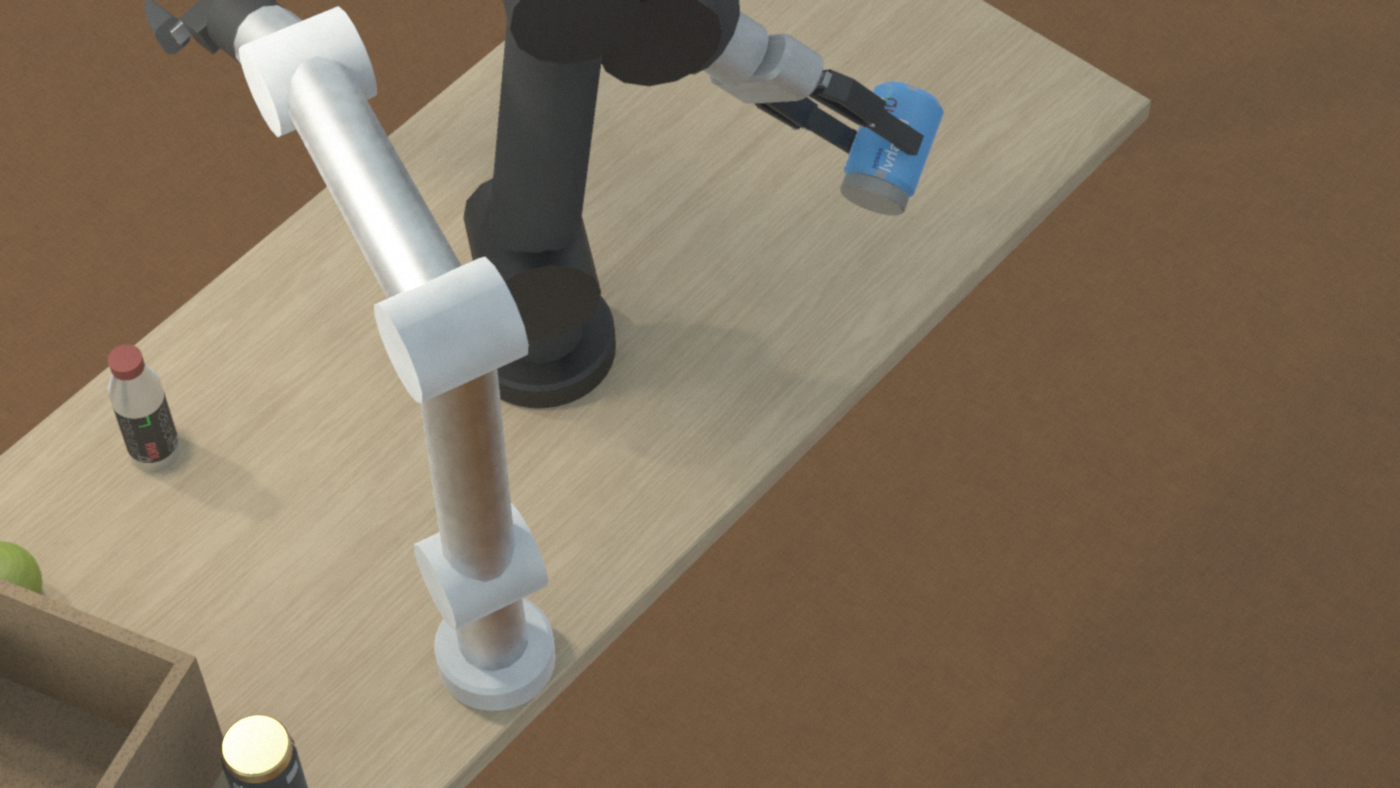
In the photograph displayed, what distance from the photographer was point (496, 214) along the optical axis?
2.410 metres

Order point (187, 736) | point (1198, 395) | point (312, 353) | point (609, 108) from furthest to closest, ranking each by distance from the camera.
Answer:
point (1198, 395), point (609, 108), point (312, 353), point (187, 736)

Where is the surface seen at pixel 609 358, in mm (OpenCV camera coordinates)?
(-84, -33, 2568)

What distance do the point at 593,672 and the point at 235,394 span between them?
0.980 metres

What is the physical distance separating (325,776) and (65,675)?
0.234 metres

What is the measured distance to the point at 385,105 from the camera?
13.119 feet

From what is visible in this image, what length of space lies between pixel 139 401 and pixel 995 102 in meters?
0.899

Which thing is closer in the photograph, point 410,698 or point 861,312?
point 410,698

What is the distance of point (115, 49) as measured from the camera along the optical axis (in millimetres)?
4075

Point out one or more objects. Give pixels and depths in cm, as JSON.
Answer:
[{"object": "bottle", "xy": [142, 411], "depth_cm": 245.6}]

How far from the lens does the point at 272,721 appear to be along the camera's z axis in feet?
7.306

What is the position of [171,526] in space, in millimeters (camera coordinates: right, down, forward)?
(-474, 119, 2497)

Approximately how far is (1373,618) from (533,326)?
4.723 ft

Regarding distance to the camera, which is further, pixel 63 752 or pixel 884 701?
pixel 884 701

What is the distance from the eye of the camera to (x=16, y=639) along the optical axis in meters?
2.324

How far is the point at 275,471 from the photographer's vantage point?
2528 millimetres

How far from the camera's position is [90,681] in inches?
91.58

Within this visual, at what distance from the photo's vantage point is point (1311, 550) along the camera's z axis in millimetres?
3525
